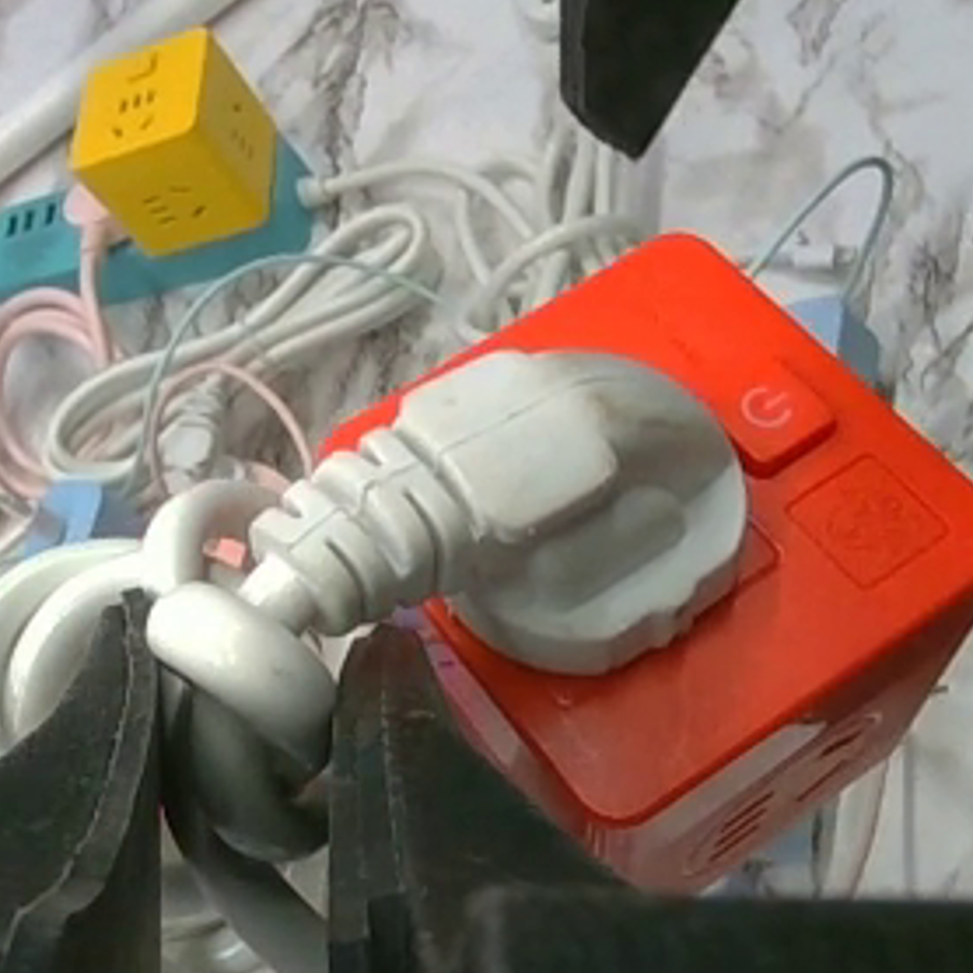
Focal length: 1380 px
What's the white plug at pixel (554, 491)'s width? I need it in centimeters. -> 2.8 cm
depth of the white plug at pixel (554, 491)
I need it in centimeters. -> 12.8 cm
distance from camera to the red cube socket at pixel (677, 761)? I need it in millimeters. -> 140 mm
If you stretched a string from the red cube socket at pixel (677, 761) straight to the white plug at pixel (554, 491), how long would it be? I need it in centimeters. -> 3.3 cm
